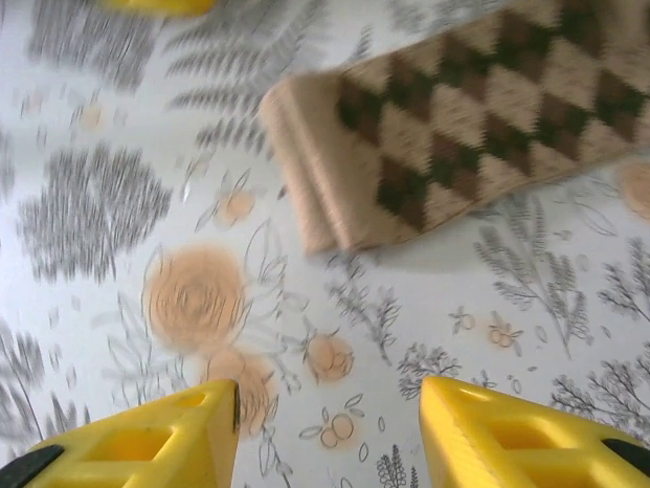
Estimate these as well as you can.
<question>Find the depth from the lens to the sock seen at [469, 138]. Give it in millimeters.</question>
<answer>173 mm</answer>
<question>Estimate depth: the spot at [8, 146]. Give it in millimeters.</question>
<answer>178 mm</answer>
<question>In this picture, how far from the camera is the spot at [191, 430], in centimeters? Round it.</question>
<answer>7 cm</answer>
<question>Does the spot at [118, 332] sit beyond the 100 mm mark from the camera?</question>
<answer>yes</answer>
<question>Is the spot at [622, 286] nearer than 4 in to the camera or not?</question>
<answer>no</answer>
